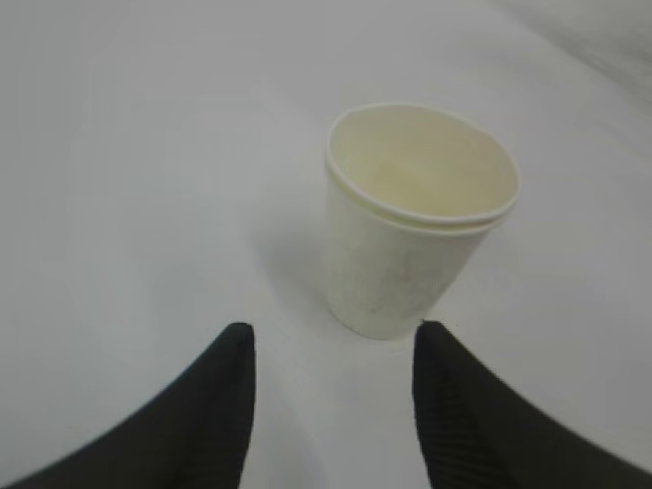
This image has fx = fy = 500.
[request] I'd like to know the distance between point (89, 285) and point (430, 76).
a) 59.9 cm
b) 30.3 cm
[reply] b
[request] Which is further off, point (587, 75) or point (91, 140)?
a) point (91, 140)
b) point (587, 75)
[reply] b
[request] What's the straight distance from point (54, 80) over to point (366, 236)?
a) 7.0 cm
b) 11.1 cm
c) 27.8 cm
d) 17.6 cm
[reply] c
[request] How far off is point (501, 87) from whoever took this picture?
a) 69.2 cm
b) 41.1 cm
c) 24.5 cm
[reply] b
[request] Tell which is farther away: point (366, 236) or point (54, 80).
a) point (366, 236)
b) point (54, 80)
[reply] b
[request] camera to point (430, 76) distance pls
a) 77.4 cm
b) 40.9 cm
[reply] b
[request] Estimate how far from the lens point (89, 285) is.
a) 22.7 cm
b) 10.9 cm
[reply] a
